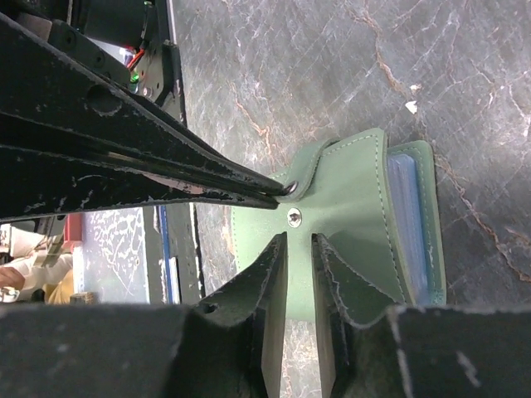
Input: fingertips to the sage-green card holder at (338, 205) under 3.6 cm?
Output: Yes
